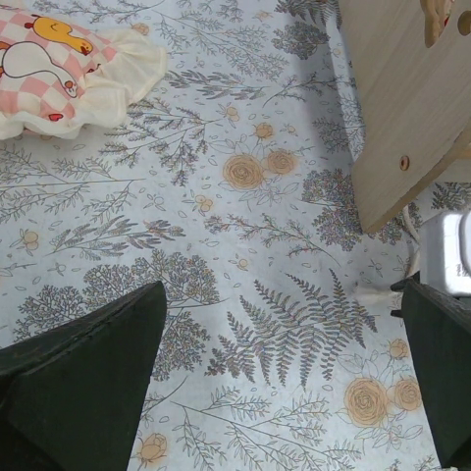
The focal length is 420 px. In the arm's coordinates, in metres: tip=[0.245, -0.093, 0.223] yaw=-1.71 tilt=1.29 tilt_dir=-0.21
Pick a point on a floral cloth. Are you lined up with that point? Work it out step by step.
Floral cloth: pixel (29, 225)
Spot straight below the gripper: (222, 365)
Gap right in the image ≈ -0.165 m
Gap up in the image ≈ 0.105 m
Image right, in the arm's axes = (cos(yaw), sin(yaw)) = (cos(-1.71), sin(-1.71)) = (-0.139, -0.990)
Image up, in the arm's axes = (-sin(yaw), cos(yaw)) = (0.990, -0.139)
Move = gap right × image right + gap up × image up = -0.165 × (-0.139, -0.990) + 0.105 × (0.990, -0.139) = (0.127, 0.149) m
Target = tip + move = (0.245, -0.093) + (0.127, 0.149) = (0.372, 0.056) m
Length of the move = √(0.127² + 0.149²) = 0.196 m
Lined up (within 0.02 m)? 0.196 ≥ 0.02, so no
